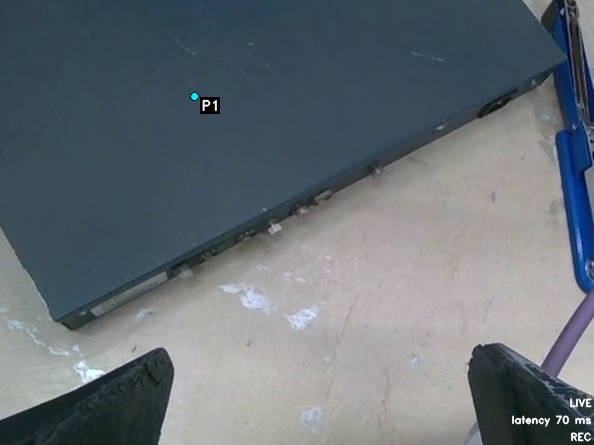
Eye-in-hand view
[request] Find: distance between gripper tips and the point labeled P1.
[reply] 11.0 inches
